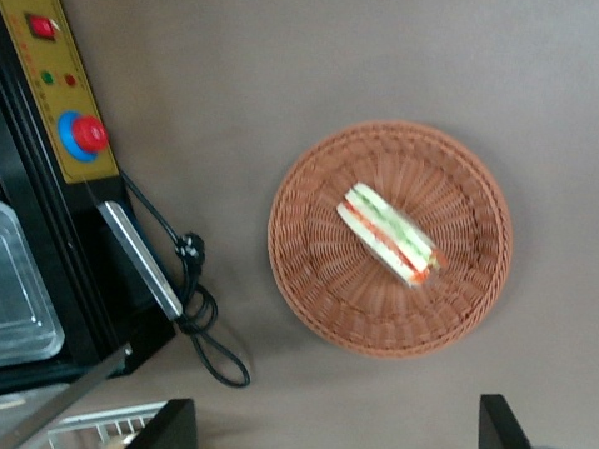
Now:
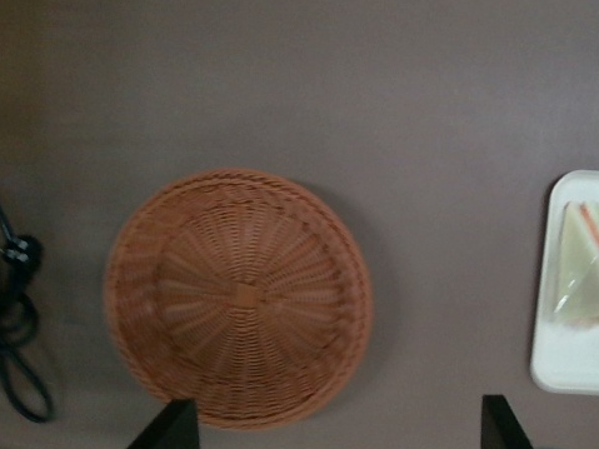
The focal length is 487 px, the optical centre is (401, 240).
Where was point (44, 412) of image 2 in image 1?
[241, 378]
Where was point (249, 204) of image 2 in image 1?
[373, 155]
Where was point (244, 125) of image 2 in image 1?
[349, 84]
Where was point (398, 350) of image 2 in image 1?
[535, 256]
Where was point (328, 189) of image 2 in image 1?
[439, 123]
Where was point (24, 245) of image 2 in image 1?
[190, 241]
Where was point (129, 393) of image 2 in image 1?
[306, 348]
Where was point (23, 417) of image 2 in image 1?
[226, 386]
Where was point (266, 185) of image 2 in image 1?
[390, 132]
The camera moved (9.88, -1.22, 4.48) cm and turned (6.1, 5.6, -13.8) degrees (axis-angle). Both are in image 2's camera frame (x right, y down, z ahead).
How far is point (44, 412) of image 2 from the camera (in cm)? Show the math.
Same point in image 1: (241, 378)
Lens distortion: small
Without the rotation = (241, 378) rotated by (-6.1, -5.6, 13.8) degrees = (143, 391)
Disparity in x = 143 - 44 = 99 px
Pixels from centre = 143 - 401 = -258 px
Depth = (focal length × move right - pixels from centre × move ahead) / disparity = (487 × 9.88 - (-258) × 4.48) / 99 = (4811.56 - (-1155.84)) / 99 = 5967.4 / 99 = 60.3 cm
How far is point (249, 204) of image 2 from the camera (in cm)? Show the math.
Same point in image 1: (373, 155)
Lens distortion: small
Without the rotation = (373, 155) rotated by (-6.1, -5.6, 13.8) degrees = (341, 197)
Disparity in x = 341 - 249 = 92 px
Pixels from centre = 341 - 401 = -60 px
Depth = (focal length × move right - pixels from centre × move ahead) / disparity = (487 × 9.88 - (-60) × 4.48) / 92 = (4811.56 - (-268.8)) / 92 = 5080.36 / 92 = 55.2 cm
